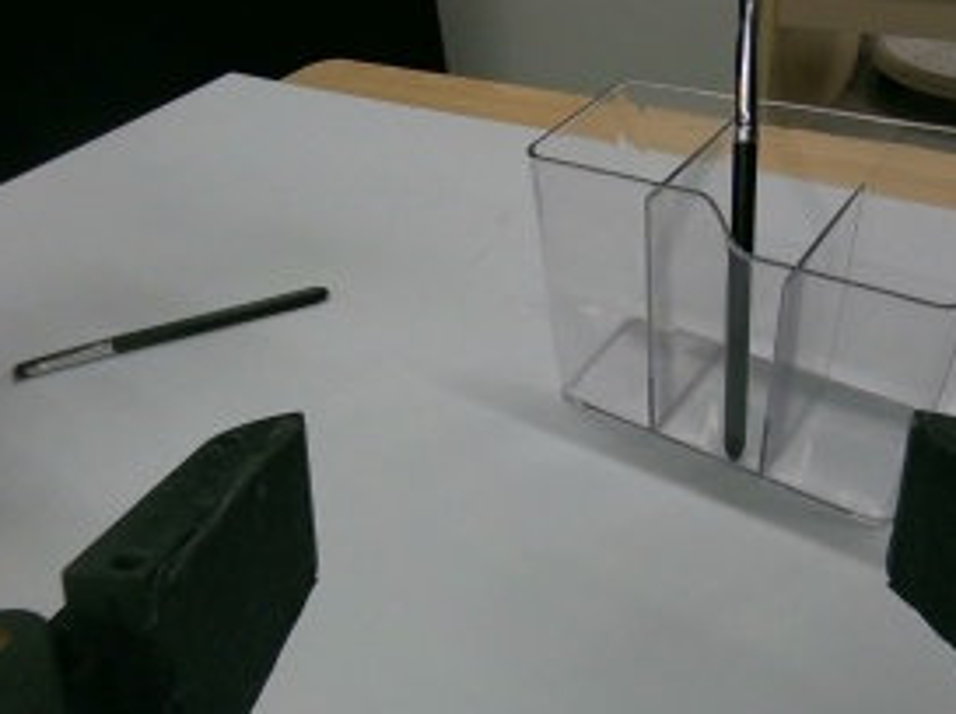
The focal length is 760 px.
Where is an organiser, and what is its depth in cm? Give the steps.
Position in the image: (887, 194)
Opposite edges: (670, 439), (803, 107)
Size in pixels = √((803 − 670)² + (439 − 107)²) = 358 px
Real size ≈ 11.4 cm
Depth = focal length × real size / size in pixels = 760 × 11.4 / 358 = 24.2 cm
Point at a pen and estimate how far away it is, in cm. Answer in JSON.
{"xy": [250, 309], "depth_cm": 35.7}
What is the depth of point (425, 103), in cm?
57.9
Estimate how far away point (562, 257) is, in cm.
24.6
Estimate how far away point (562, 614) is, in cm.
22.7
